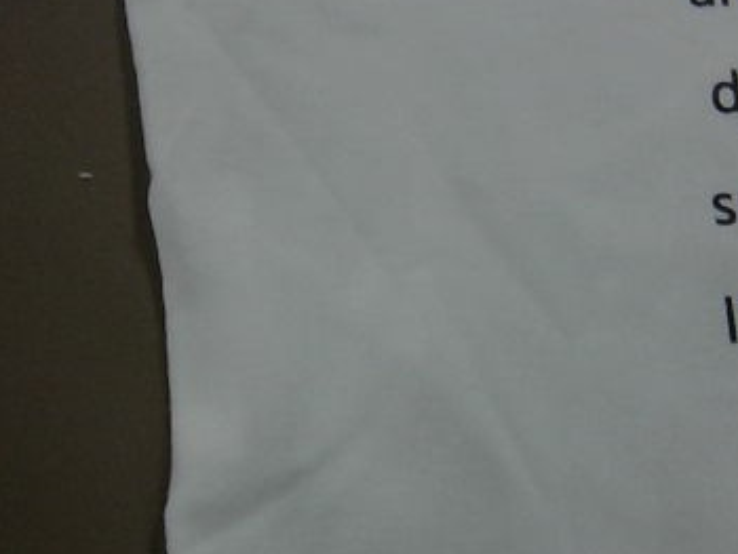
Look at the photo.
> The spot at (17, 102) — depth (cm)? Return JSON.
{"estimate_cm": 17.2}
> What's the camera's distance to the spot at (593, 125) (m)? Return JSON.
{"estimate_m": 0.189}
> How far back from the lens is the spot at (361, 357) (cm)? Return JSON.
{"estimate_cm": 17.3}
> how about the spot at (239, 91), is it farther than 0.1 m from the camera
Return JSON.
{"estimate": true}
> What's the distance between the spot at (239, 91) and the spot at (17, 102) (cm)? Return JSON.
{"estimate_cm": 3.9}
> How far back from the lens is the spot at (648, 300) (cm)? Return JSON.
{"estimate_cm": 18.4}
